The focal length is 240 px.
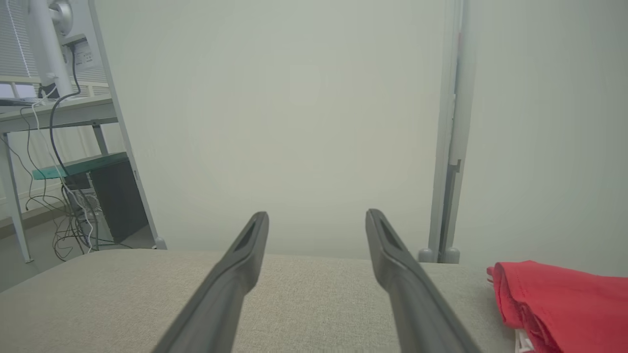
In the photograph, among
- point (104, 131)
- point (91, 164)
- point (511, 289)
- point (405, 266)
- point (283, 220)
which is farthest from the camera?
point (104, 131)

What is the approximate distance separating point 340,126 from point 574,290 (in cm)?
54.3

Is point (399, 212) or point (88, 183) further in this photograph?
point (88, 183)

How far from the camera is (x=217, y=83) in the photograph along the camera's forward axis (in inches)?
27.10

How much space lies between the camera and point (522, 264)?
29.8 cm

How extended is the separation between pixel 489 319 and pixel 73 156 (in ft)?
11.234

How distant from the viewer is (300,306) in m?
0.344

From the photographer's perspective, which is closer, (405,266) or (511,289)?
(405,266)

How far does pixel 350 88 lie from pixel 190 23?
47.4cm

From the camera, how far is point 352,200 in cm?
71.3

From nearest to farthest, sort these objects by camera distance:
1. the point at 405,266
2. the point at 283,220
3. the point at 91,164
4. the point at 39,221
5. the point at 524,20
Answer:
the point at 405,266
the point at 524,20
the point at 283,220
the point at 91,164
the point at 39,221

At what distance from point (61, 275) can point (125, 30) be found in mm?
688

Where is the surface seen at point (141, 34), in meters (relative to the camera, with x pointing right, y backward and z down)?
(-0.497, -0.683, -0.471)

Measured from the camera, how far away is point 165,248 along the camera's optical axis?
0.939m

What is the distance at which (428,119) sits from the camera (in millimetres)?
607

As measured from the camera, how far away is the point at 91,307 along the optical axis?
1.215ft

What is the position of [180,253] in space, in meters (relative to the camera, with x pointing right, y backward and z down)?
(-0.306, -0.558, 0.131)

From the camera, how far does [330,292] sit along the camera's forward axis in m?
0.370

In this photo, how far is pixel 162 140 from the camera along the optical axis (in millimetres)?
786

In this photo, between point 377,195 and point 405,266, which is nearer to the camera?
point 405,266

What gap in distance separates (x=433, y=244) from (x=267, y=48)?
0.715 meters

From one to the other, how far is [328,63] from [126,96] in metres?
0.650

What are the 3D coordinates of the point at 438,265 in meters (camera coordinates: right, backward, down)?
(0.230, -0.441, 0.126)
